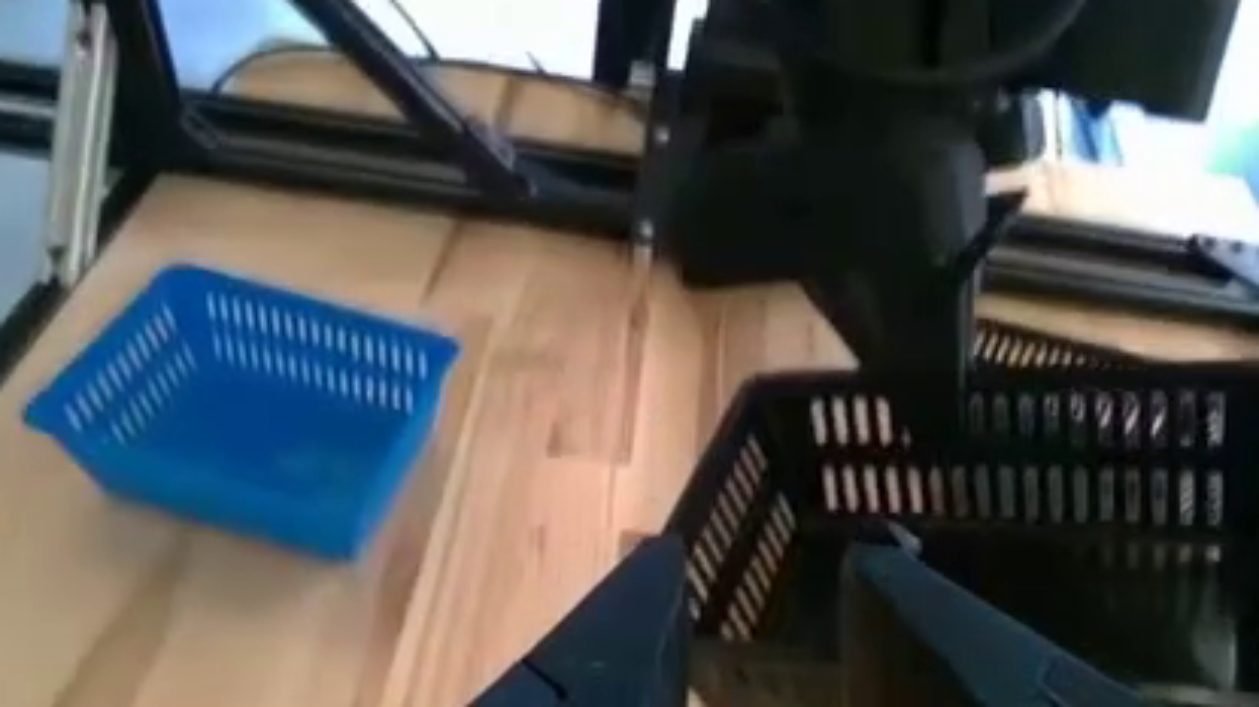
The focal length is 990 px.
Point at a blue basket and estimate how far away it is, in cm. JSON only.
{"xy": [238, 408], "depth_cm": 49.5}
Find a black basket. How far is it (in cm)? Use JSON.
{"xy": [1133, 508], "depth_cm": 30.8}
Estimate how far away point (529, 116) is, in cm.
71.9
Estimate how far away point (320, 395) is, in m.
0.504
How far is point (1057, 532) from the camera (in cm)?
31.7
